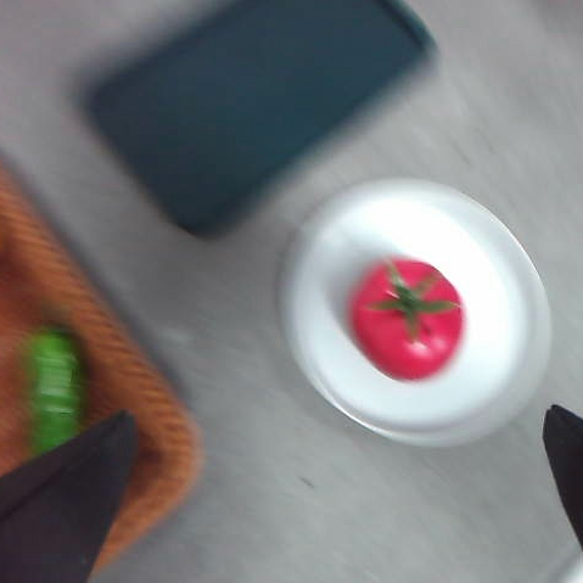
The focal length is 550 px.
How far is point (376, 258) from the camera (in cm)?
42.9
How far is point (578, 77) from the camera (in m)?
0.487
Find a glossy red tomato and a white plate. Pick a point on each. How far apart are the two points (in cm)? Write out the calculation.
Glossy red tomato: at (404, 306), depth ≈ 35.2 cm
White plate: at (424, 220), depth ≈ 43.6 cm
Difference across the image ≈ 7.0 cm
Depth difference = 43.6 − 35.2 = 8.4 cm
Straight-line distance = √(difference across the image² + depth difference²) = √(7.0² + 8.4²) = 10.9 cm
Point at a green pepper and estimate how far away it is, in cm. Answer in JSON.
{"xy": [54, 354], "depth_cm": 35.5}
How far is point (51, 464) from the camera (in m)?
0.096
